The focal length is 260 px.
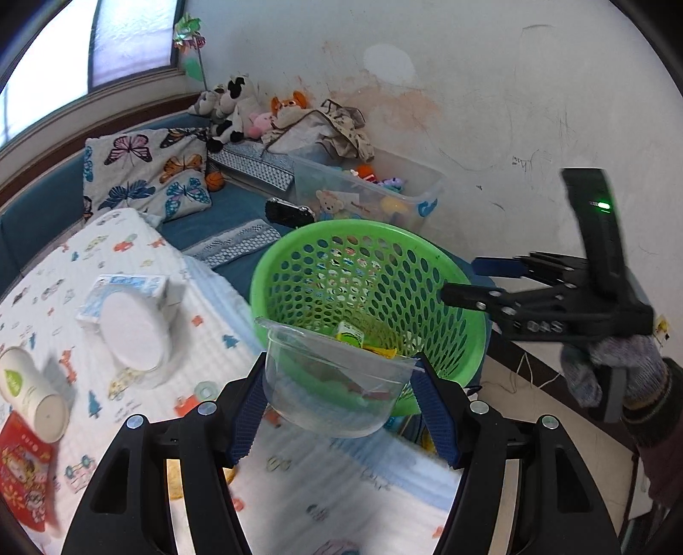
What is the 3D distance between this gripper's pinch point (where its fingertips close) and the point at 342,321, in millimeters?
344

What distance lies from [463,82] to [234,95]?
935 millimetres

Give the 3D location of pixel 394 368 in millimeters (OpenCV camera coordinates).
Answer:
(20, 29, 92)

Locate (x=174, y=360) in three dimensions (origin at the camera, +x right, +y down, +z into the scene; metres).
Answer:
(-0.150, 0.063, 0.198)

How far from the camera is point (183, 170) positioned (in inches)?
34.72

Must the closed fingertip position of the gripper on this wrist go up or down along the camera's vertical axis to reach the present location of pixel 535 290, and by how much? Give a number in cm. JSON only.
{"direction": "up", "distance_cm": 3.5}

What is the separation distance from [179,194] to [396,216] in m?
0.816

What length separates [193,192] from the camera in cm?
88.0

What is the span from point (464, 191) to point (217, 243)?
2.705 ft

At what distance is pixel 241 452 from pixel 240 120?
4.070 ft

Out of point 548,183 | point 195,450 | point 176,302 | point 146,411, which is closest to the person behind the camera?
point 195,450

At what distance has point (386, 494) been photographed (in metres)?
0.150

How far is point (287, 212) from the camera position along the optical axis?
0.823 metres

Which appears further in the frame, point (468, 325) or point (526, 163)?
point (526, 163)

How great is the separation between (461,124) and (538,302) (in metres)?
0.774

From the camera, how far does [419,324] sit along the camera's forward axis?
407mm

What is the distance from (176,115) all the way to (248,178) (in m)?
0.570

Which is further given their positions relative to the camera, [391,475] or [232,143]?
[232,143]

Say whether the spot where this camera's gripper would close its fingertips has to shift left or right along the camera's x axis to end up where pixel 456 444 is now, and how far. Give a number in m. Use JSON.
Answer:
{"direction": "right", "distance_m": 0.033}

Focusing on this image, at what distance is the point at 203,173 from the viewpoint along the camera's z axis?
0.977m

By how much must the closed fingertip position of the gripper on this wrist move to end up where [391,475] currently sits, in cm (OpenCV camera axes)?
(3.9, 10.5, 3.0)

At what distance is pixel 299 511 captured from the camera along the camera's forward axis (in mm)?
135

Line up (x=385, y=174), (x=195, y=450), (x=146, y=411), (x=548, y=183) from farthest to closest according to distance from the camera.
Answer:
1. (x=385, y=174)
2. (x=548, y=183)
3. (x=146, y=411)
4. (x=195, y=450)

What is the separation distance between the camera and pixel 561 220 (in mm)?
594

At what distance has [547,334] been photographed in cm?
12.1

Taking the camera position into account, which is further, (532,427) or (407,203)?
(407,203)

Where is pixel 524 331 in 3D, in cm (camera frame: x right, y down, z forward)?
(11.1, 2.4, 12.9)
